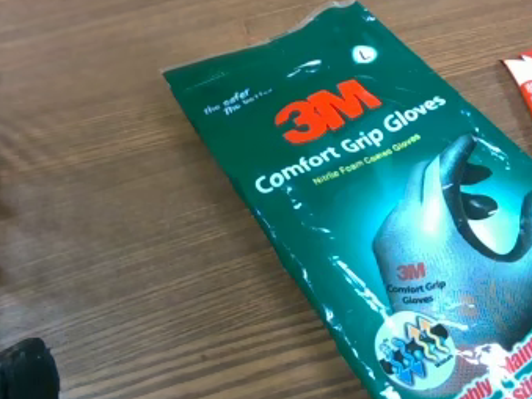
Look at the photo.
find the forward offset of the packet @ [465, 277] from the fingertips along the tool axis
10.7 centimetres
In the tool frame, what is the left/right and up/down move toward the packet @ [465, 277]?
6.1 centimetres to the right, 5.8 centimetres down
